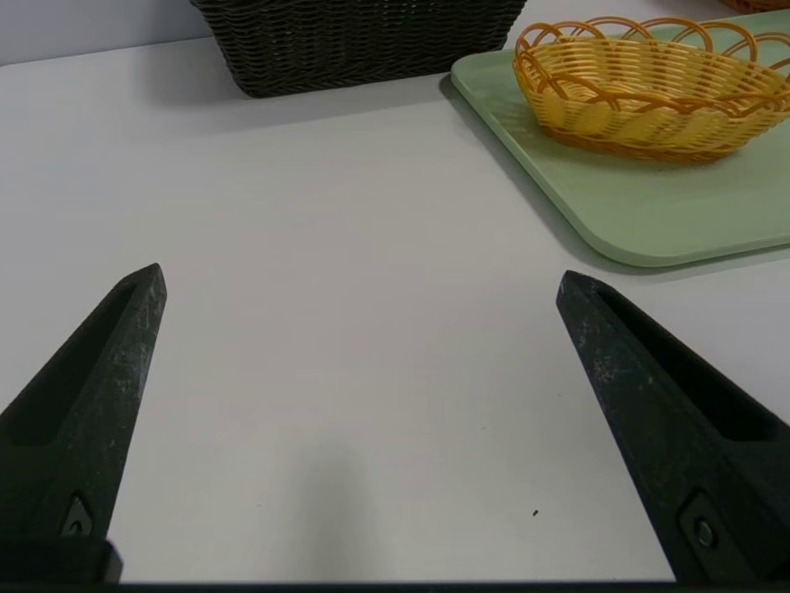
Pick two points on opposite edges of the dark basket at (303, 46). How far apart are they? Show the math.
True span ≈ 23.6 cm
Opposite edges: (220, 48), (500, 48)
Span in the image = 500 − 220 = 280 px
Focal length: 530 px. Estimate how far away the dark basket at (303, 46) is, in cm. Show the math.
Distance from the camera = focal length × true span ÷ span in the image = 530 × 23.6 ÷ 280 = 44.7 cm
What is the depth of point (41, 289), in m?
0.30
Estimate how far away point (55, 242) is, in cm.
33.0
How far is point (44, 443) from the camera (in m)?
0.07
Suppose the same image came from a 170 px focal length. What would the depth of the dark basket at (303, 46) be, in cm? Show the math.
Distance from the camera = focal length × true span ÷ span in the image = 170 × 23.6 ÷ 280 = 14.3 cm
